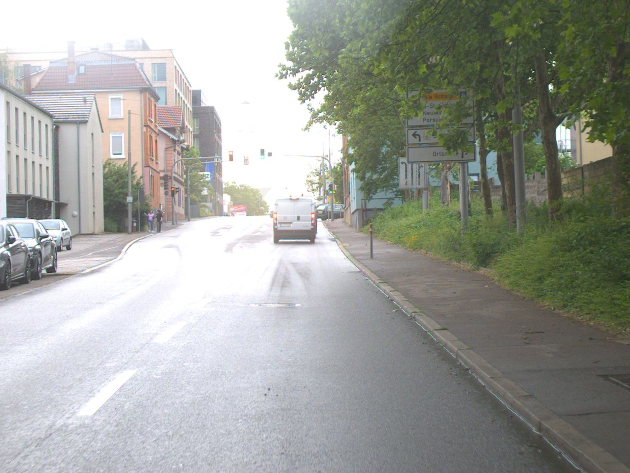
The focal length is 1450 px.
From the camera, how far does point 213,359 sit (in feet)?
49.6

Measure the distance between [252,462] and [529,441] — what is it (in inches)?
81.2

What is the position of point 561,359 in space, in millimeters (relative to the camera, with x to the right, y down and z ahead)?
(2370, 1176, 13899)

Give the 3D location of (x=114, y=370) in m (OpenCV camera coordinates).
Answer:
(-1.91, 1.27, 13.77)

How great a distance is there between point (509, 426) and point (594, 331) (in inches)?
256

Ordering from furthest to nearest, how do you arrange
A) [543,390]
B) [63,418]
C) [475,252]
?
[475,252], [543,390], [63,418]

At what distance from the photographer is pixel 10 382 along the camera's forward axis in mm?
12836

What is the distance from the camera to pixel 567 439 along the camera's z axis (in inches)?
369

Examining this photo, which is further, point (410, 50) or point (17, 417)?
point (410, 50)

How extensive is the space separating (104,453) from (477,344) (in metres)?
7.33

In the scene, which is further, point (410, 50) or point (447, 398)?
point (410, 50)

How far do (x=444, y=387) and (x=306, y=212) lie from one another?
57120 millimetres

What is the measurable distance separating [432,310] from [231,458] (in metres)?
12.4

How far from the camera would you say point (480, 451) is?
937 cm

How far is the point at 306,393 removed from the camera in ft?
40.6

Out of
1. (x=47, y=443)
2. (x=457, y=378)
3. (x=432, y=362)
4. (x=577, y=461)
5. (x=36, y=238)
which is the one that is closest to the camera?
(x=577, y=461)

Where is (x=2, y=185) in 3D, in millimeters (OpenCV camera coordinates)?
(-14323, -2324, 66178)

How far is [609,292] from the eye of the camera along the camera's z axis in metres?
18.5

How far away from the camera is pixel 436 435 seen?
9988 mm

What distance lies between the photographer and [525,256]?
2961cm

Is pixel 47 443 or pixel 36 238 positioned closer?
pixel 47 443

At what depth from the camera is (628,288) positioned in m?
18.6

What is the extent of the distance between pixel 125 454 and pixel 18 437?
1014 millimetres
